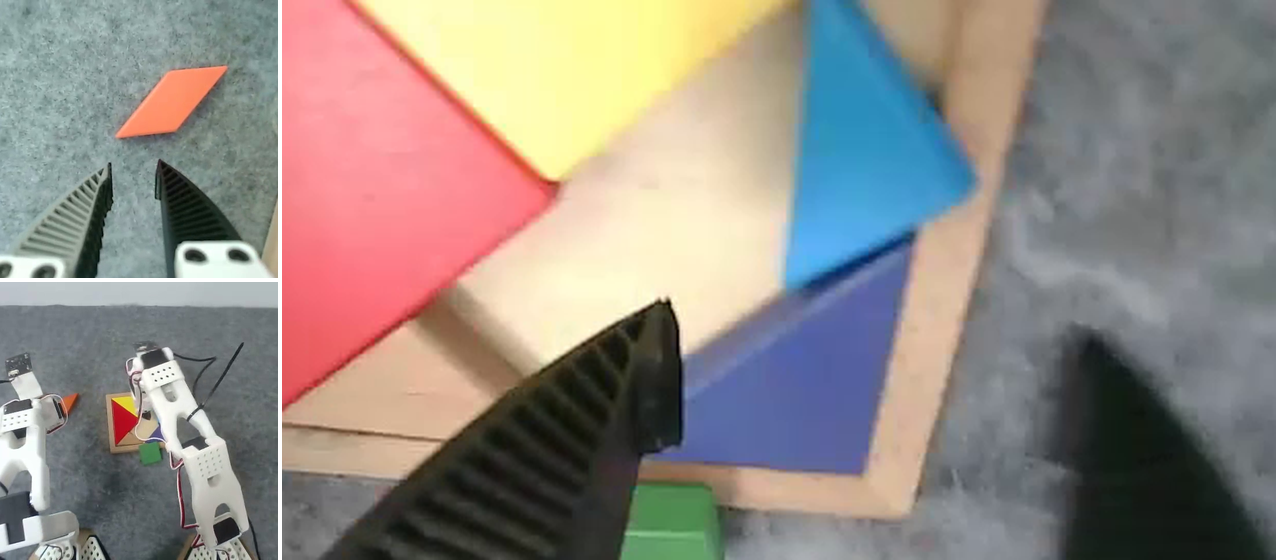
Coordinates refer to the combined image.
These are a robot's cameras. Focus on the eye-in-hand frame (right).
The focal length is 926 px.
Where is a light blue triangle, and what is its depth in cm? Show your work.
Pixel: (860, 140)
Endpoints: (799, 131), (958, 144)
Apparent size = sqrt((958 - 799)^2 + (144 - 131)^2) = 160 px
Physical size ≈ 2.4 cm
Distance = focal length * physical size / apparent size = 926 * 2.4 / 160 = 13.9 cm
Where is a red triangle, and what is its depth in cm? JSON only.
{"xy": [303, 149], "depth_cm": 14.6}
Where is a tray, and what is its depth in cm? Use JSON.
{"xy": [1018, 5], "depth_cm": 13.1}
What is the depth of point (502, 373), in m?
0.170
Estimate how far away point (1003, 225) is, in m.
0.146
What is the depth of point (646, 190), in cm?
15.2
